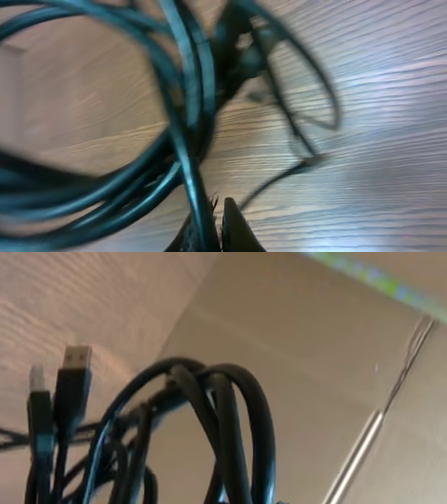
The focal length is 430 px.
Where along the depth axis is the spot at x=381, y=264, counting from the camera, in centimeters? The depth is 75.2 cm.
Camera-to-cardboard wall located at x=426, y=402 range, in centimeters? The depth is 76.6 cm.
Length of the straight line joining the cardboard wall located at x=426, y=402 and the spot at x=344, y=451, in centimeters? I'd say 17.9 cm.
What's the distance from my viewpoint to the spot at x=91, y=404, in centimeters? The spot at x=91, y=404 sits about 73.7 cm away.
